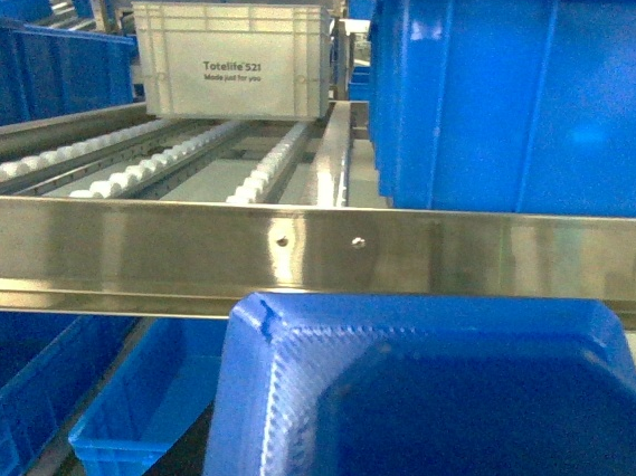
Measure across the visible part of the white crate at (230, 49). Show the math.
Real span ≈ 21.4 cm
Edges: (229, 117), (232, 4)
Span in the image = √((232 - 229)² + (117 - 4)²) = 113 px
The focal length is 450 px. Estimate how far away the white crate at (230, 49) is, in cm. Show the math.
Depth = focal length · real span / span in the image = 450 · 21.4 / 113 = 85.2 cm
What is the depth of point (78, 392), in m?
0.864
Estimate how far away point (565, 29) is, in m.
0.281
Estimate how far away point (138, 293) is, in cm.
34.8
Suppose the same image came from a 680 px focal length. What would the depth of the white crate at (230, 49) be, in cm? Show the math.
Depth = focal length · real span / span in the image = 680 · 21.4 / 113 = 128.8 cm
